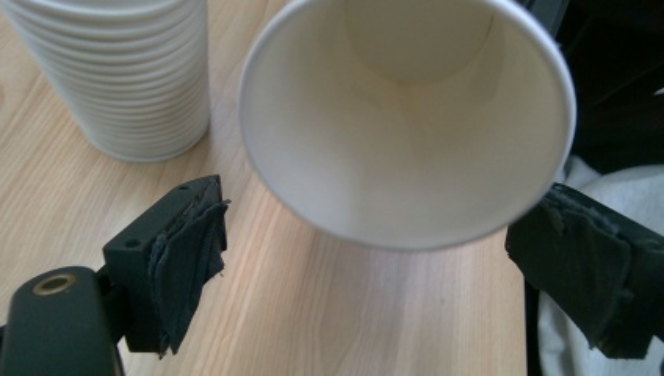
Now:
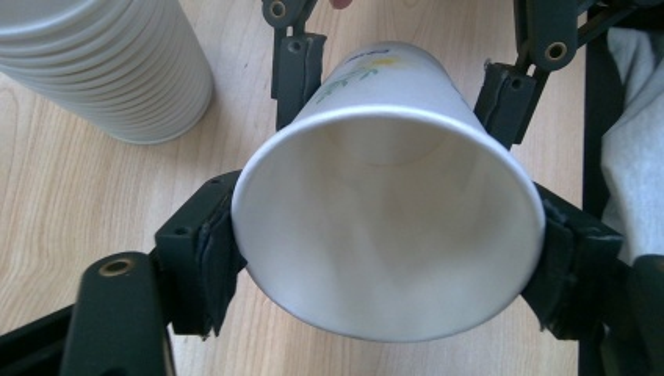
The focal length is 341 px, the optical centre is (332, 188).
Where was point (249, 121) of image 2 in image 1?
[238, 158]
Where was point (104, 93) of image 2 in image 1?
[123, 93]
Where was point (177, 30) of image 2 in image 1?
[203, 59]
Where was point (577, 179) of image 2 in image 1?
hidden
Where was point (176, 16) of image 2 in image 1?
[205, 48]
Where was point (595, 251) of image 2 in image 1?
on the gripper
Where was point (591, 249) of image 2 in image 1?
on the gripper
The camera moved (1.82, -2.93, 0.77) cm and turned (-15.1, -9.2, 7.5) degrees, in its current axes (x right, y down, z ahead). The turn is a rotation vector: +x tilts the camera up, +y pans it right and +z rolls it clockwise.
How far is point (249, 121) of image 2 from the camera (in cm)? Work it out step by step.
Same point in image 1: (238, 158)
Lens distortion: small
With the camera's turn undone = (238, 158) rotated by (15.1, 9.2, -7.5) degrees = (282, 75)
Shift in y = 75 − 121 = -46 px
Pixels from centre = 75 − 188 = -113 px
Depth = (focal length × move down − pixels from centre × move ahead) / shift = (341 × (-2.93) − (-113) × 0.77) / (-46) = (-999.13 − (-87.01)) / (-46) = -912.12 / (-46) = 19.8 cm
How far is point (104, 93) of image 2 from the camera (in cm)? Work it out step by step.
Same point in image 1: (123, 93)
Lens distortion: small
With the camera's turn undone = (123, 93) rotated by (15.1, 9.2, -7.5) degrees = (160, 26)
Shift in y = 26 − 93 = -67 px
Pixels from centre = 26 − 188 = -162 px
Depth = (focal length × move down − pixels from centre × move ahead) / shift = (341 × (-2.93) − (-162) × 0.77) / (-67) = (-999.13 − (-124.74)) / (-67) = -874.39 / (-67) = 13.1 cm
